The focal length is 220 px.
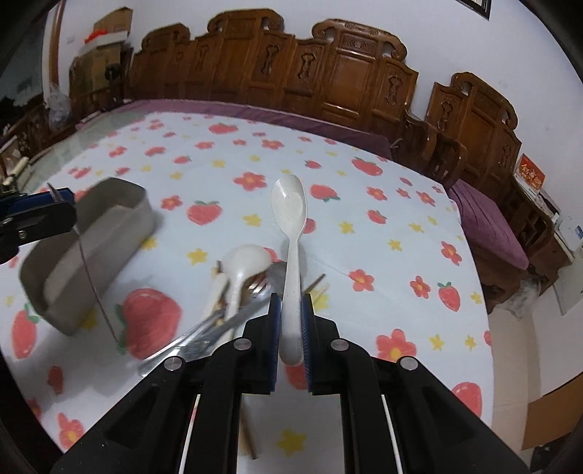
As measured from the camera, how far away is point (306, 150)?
487 millimetres

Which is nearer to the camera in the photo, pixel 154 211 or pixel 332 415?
pixel 332 415

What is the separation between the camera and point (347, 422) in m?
0.048

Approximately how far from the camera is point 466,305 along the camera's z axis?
0.261 meters

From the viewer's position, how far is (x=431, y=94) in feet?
2.740

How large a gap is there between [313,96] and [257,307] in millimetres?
1188

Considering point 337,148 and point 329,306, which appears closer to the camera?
point 329,306

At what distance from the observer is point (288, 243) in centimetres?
28.7

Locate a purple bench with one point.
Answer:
(488, 233)

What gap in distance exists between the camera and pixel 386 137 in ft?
3.340

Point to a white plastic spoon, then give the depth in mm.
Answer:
(289, 204), 185 mm

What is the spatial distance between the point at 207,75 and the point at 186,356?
153.8 centimetres

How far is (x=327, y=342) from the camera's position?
0.275 ft

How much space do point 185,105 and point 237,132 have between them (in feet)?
2.941

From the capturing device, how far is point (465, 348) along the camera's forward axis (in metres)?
0.212

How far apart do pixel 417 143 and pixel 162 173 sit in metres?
0.778

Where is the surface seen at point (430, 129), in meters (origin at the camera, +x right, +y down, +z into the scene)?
(0.437, -0.361, 0.529)

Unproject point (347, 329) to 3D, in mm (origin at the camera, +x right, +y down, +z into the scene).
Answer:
(60, 87, 220)

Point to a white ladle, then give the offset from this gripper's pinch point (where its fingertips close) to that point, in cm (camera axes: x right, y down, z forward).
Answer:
[243,262], offset (-4.9, -2.0, 9.9)

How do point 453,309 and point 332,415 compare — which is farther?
point 453,309
